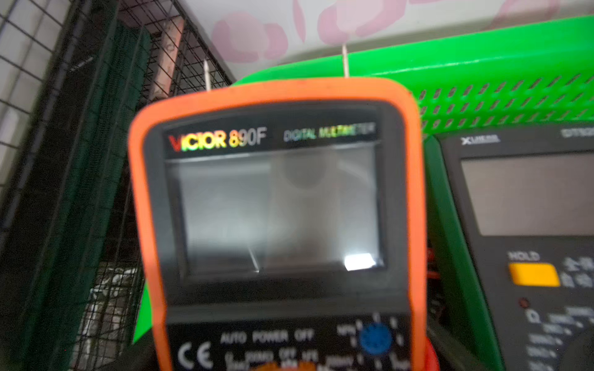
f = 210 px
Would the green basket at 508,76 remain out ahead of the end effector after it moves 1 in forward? Yep.
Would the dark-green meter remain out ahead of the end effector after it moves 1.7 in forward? Nope.
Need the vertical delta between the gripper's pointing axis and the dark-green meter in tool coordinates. 1.9 in up.
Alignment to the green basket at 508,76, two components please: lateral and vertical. 4.3 in to the right, 3.4 in up.
